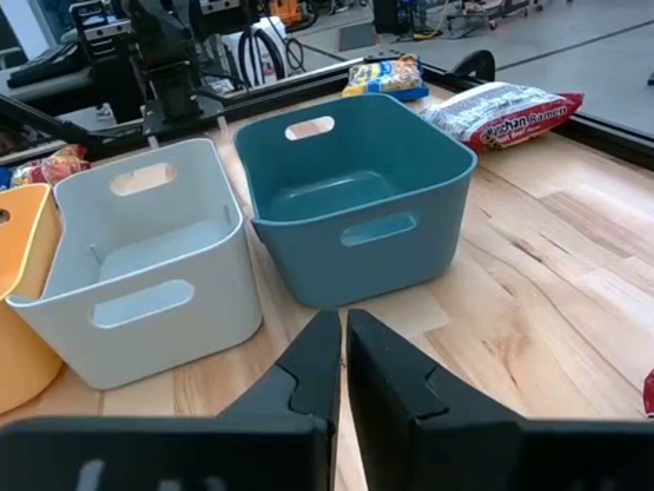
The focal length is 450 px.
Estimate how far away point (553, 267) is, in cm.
30.8
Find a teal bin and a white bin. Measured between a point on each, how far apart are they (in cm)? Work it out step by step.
Teal bin: at (360, 186), depth ≈ 45.0 cm
White bin: at (136, 289), depth ≈ 24.0 cm
Difference across the image ≈ 16.9 cm
Depth difference = 45.0 - 24.0 = 21.0 cm
Total distance = sqrt(difference across the image^2 + depth difference^2) = sqrt(16.9^2 + 21.0^2) = 27.0 cm
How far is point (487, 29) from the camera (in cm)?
511.0
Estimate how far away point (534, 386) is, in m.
0.24
